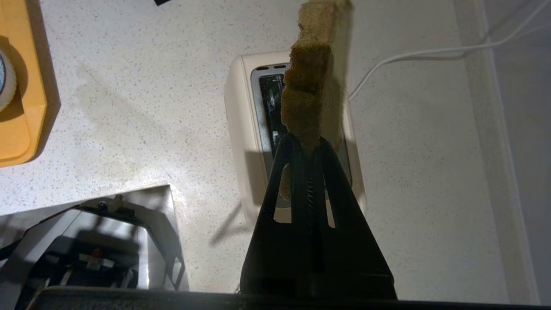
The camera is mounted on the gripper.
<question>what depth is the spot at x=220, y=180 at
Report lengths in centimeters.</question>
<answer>It's 43.7 centimeters away.</answer>
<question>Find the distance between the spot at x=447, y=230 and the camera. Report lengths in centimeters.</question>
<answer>Close to 53.3 centimeters.</answer>
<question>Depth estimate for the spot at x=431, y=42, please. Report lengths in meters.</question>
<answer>Its depth is about 0.547 meters.</answer>
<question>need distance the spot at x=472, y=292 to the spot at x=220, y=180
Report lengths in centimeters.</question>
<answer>approx 52.7 centimeters</answer>
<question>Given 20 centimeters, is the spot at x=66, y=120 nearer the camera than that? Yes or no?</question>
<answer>No.</answer>
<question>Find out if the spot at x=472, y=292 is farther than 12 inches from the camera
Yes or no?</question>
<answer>Yes.</answer>
